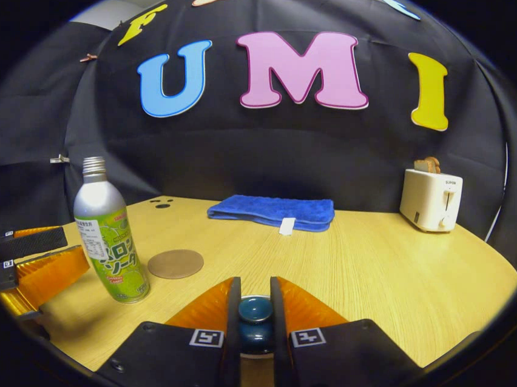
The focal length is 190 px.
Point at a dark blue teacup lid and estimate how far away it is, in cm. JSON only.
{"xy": [255, 324], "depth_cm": 8.6}
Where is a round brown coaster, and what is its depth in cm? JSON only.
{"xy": [175, 263], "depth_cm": 29.7}
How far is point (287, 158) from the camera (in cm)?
61.5
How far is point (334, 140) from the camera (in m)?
0.547
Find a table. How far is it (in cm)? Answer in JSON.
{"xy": [380, 275], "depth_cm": 24.6}
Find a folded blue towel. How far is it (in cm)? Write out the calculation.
Location: (272, 212)
Endpoints: (207, 212), (333, 218)
Apparent span = sqrt((333 - 207)^2 + (218 - 212)^2) = 126 px
Physical span ≈ 38.1 cm
Depth = focal length * physical span / apparent span = 190 * 38.1 / 126 = 57.5 cm
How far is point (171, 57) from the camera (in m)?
0.517
